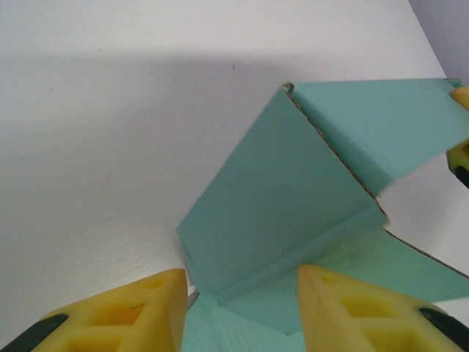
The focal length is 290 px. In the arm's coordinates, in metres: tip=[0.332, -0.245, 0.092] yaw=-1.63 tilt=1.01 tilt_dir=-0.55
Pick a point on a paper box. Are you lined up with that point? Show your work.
Paper box: pixel (289, 202)
Where the gripper would land, going straight down: (151, 286)
Error right in the image: about 0.009 m
Error up in the image: about 0.025 m
Image right, in the arm's axes = (cos(yaw), sin(yaw)) = (cos(-1.63), sin(-1.63)) = (-0.059, -0.998)
Image up, in the arm's axes = (-sin(yaw), cos(yaw)) = (0.998, -0.059)
Move = error right * image right + error up * image up = 0.009 * (-0.059, -0.998) + 0.025 * (0.998, -0.059) = (0.024, -0.010) m
New position = tip + move = (0.332, -0.245) + (0.024, -0.010) = (0.356, -0.255) m
Distance to move = sqrt(0.024^2 + (-0.010)^2) = 0.026 m
Lined up (within 0.02 m)? 0.026 >= 0.02, so no
